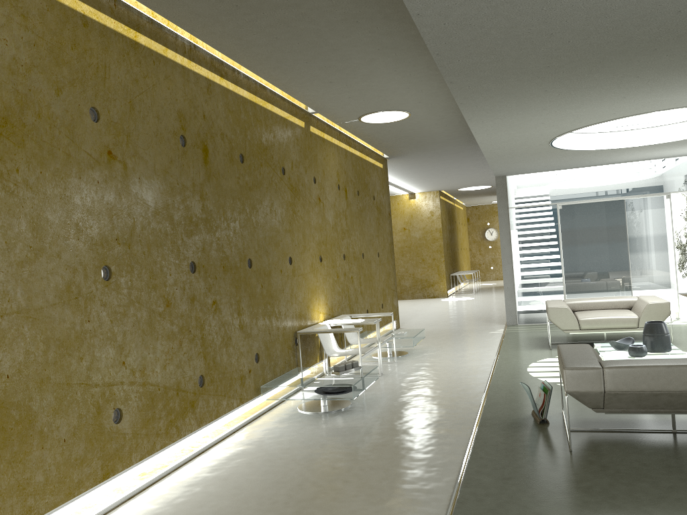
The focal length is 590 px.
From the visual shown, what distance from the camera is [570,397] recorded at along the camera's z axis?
543 cm

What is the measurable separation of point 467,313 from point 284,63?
892cm

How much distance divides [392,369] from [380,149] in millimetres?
4505

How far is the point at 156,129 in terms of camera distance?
4.37 meters

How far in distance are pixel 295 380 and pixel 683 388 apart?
3254 millimetres

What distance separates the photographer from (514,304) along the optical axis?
10.7 metres

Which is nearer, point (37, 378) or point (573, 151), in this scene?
point (37, 378)

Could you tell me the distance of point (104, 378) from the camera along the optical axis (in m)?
3.65

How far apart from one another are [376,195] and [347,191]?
1.78m

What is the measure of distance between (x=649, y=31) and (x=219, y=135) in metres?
3.40

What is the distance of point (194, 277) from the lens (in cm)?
470

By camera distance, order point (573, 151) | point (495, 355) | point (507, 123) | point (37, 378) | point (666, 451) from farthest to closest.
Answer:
1. point (573, 151)
2. point (495, 355)
3. point (507, 123)
4. point (666, 451)
5. point (37, 378)

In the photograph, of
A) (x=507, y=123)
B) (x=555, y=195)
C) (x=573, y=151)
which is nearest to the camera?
(x=507, y=123)

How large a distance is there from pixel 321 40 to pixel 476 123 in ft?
6.25

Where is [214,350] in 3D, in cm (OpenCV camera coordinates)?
(-106, 77, 491)

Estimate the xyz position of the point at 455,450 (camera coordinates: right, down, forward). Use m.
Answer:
(0.80, 1.38, 4.25)

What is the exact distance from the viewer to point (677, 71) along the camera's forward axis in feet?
15.4

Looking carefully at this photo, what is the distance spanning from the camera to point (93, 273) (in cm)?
363

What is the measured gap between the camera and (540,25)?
137 inches

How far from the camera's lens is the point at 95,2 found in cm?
383

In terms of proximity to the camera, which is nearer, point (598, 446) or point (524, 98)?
point (598, 446)

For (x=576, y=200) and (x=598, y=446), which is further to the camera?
(x=576, y=200)

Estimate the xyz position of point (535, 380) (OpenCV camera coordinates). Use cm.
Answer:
(201, 129, 623)
